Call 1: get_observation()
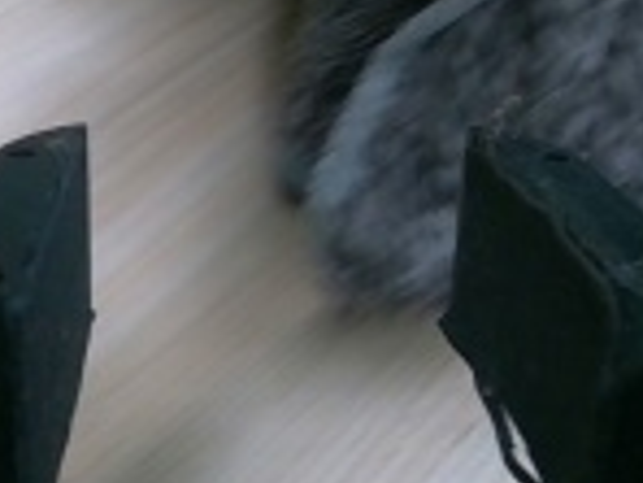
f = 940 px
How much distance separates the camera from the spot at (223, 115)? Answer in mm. I'd estimate 167 millimetres.
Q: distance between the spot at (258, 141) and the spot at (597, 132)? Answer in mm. It comes to 56 millimetres.
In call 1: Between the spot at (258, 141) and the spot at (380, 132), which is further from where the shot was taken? The spot at (258, 141) lies farther out.
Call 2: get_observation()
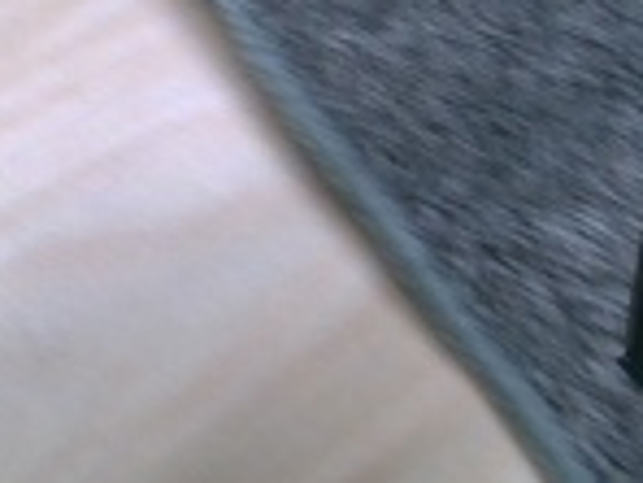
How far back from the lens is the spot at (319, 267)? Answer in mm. Roughly 154 millimetres from the viewpoint.
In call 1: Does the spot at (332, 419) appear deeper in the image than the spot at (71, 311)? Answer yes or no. Yes.
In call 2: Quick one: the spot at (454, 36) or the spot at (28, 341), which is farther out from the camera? I'd go with the spot at (454, 36).
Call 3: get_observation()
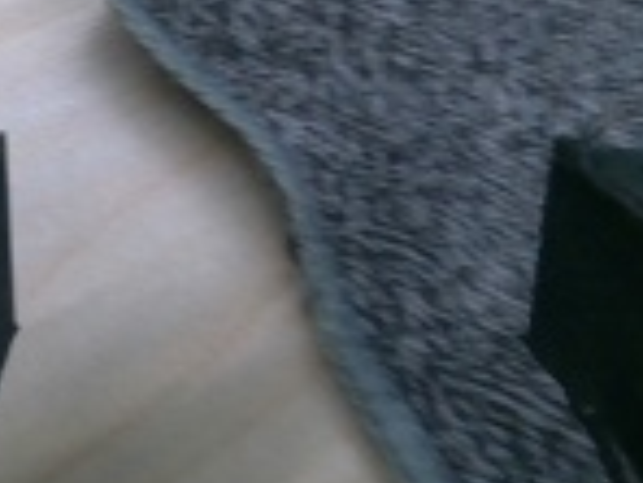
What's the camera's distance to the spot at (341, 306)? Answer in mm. The camera is 131 millimetres from the spot at (341, 306).
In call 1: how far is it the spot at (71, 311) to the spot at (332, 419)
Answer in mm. It comes to 67 millimetres.
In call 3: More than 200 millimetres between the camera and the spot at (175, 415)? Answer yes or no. No.
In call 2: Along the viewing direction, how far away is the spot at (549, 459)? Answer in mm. Approximately 146 millimetres.
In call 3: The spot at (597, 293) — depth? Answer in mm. Around 93 millimetres.
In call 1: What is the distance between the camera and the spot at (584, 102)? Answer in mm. Looks like 149 millimetres.
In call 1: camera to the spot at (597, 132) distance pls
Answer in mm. Maybe 153 millimetres.
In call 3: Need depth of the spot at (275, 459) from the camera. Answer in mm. 125 millimetres or so.
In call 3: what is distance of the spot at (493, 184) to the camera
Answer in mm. About 143 millimetres.
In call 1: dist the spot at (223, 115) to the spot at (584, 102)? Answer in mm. They're about 60 millimetres apart.
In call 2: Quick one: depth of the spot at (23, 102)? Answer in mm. I'd say 159 millimetres.
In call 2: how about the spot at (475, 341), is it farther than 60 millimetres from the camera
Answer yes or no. Yes.
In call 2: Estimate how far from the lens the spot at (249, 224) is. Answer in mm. The depth is 155 millimetres.
